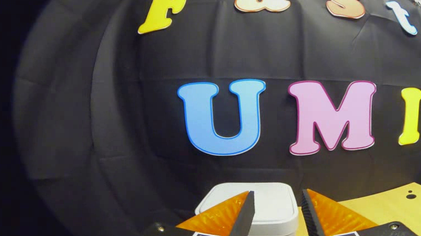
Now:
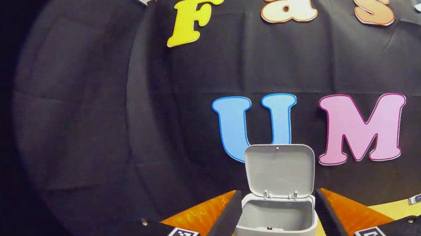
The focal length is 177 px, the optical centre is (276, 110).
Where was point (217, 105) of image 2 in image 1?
[183, 91]
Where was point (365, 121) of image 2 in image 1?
[336, 108]
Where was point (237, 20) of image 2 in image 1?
[211, 9]
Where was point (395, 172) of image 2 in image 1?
[371, 163]
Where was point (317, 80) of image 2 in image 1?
[286, 67]
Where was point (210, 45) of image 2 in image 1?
[181, 32]
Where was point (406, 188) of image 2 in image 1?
[383, 180]
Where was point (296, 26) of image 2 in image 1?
[268, 16]
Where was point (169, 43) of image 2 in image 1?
[140, 30]
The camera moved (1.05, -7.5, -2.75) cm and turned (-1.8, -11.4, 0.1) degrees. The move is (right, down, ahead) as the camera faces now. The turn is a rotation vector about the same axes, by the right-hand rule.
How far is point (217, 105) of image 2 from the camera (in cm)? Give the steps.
Match in image 1: (183, 91)
Lens distortion: too large to triangulate
Depth ≈ 68.3 cm
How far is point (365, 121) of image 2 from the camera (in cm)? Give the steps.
Match in image 1: (336, 108)
Lens distortion: too large to triangulate
Depth ≈ 61.0 cm
